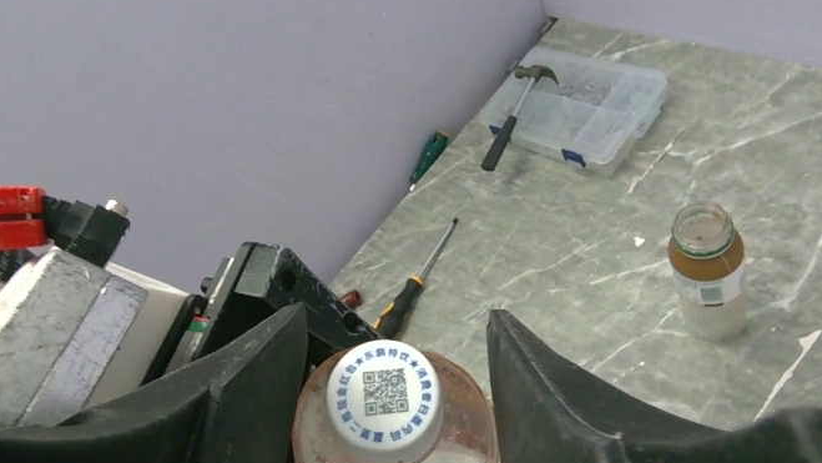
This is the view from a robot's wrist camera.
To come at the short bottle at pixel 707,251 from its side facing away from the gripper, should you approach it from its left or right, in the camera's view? right
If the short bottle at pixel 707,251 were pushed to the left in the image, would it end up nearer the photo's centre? yes
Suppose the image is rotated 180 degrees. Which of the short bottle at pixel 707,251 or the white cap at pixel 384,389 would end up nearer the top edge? the white cap
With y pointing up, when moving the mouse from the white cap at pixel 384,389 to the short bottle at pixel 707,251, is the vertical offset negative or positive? positive
